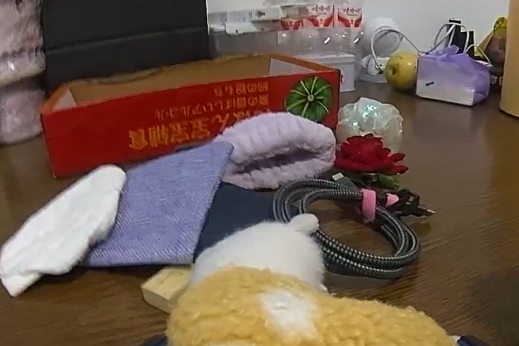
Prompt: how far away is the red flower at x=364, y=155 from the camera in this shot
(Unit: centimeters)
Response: 33.4

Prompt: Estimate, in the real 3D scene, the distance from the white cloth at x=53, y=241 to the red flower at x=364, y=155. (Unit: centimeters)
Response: 23.5

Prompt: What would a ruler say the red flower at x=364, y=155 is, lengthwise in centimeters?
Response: 5.6

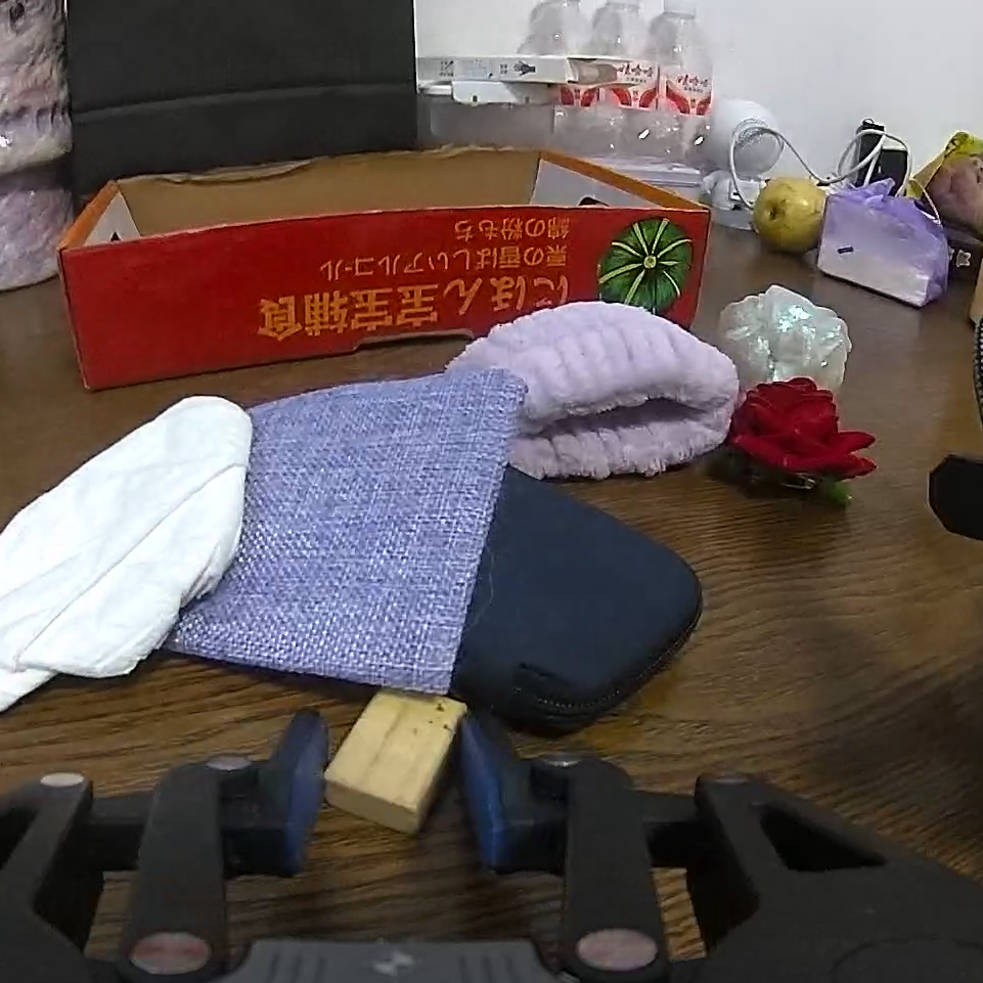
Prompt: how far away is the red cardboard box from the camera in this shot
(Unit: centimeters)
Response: 32.1

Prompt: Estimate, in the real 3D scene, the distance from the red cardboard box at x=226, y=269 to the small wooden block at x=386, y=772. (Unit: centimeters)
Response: 25.1

